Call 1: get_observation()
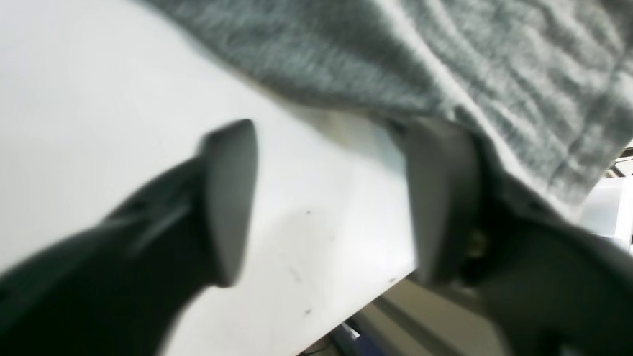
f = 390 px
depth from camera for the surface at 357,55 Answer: 146 mm
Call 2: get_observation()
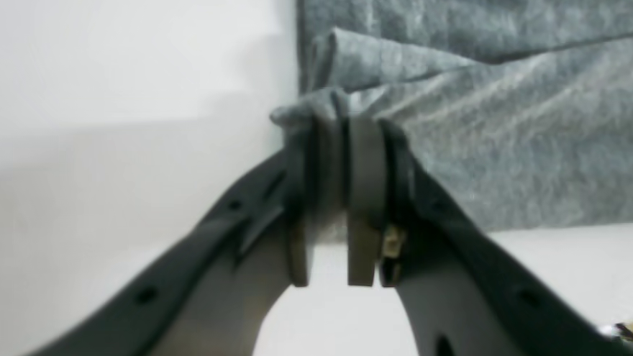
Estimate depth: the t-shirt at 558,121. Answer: 125 mm
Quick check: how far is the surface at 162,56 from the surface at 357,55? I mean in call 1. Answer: 70 mm
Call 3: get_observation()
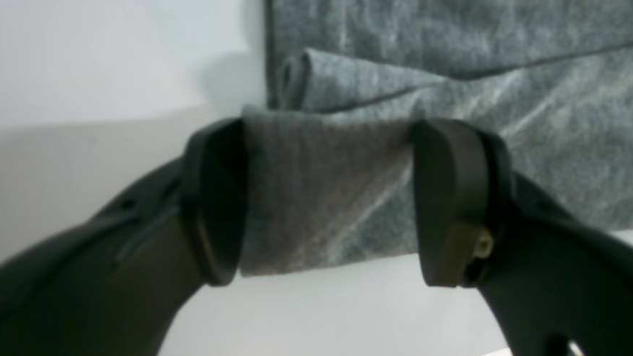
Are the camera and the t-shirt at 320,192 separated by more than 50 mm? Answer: yes
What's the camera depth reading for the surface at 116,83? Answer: 110 mm
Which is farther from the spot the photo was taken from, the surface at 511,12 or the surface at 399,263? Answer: the surface at 399,263
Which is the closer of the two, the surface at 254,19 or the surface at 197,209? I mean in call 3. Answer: the surface at 197,209
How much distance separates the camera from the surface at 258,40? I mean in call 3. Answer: 111 mm
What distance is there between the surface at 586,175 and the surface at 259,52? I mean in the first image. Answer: 155 mm
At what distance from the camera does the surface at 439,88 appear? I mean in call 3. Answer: 116 mm
